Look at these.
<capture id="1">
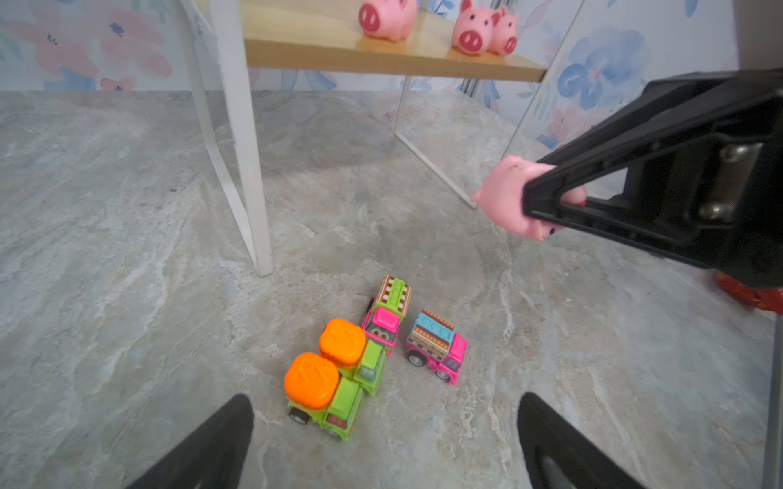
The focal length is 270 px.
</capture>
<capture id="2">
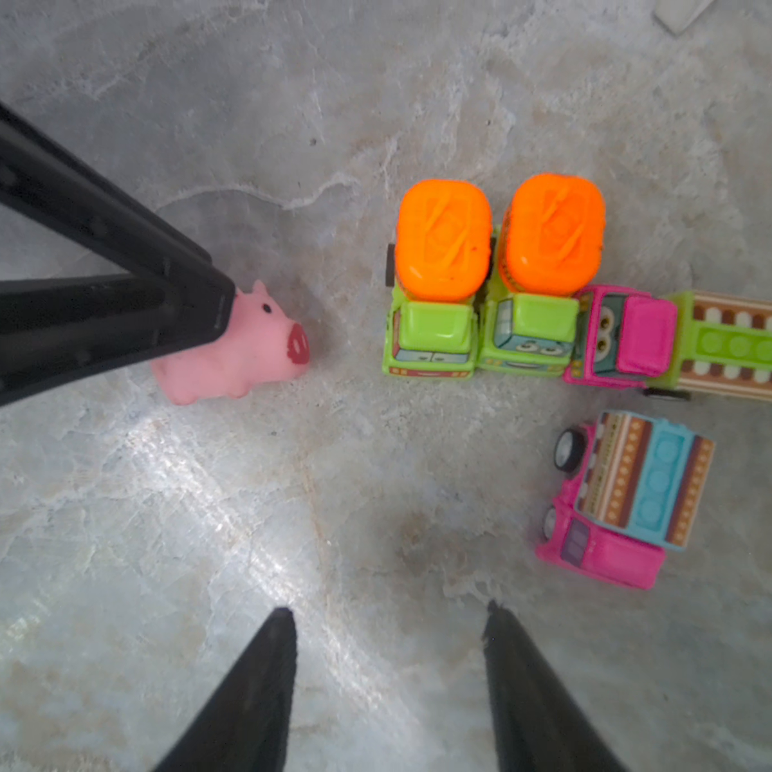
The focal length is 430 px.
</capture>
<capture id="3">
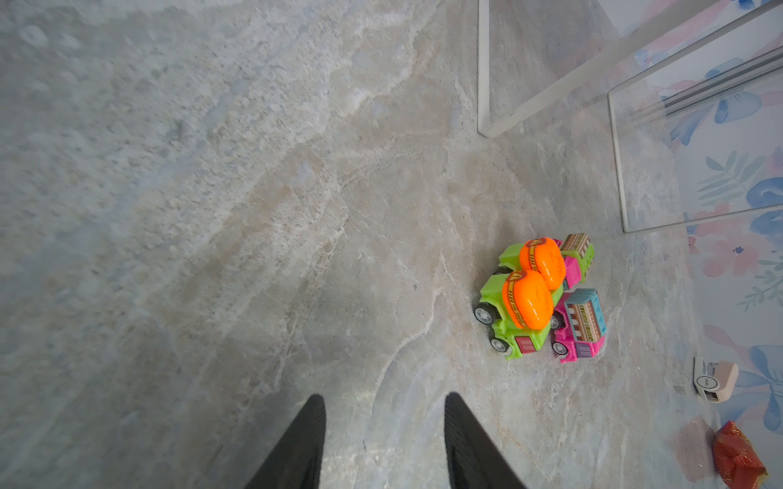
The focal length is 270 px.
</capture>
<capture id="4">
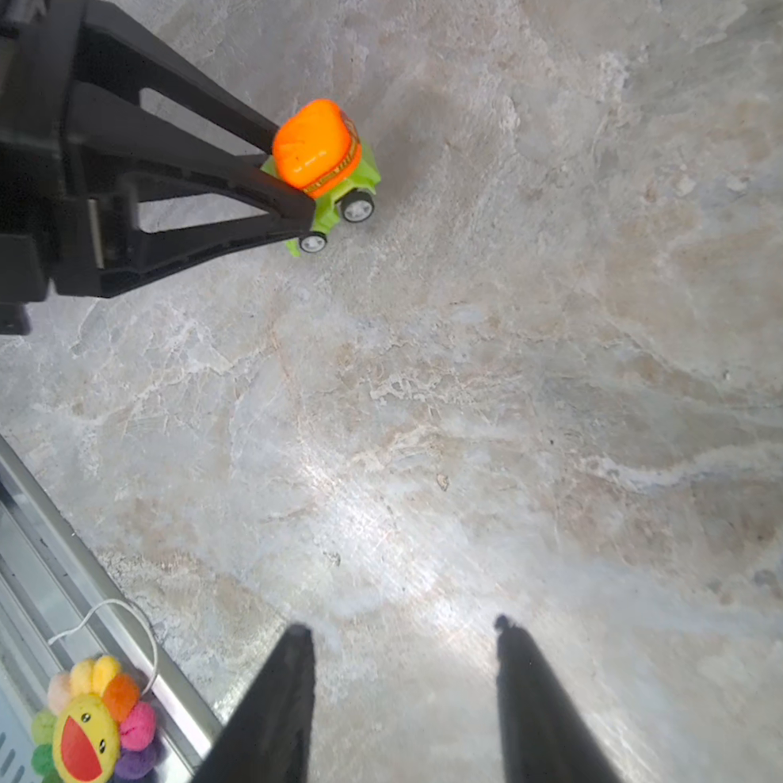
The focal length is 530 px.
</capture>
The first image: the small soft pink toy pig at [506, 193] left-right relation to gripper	Right
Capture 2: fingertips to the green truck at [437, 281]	0.079 m
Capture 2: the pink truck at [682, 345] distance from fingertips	0.101 m
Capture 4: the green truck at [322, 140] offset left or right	Left: 0.025 m
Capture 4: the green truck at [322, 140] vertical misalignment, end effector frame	Up: 0.066 m
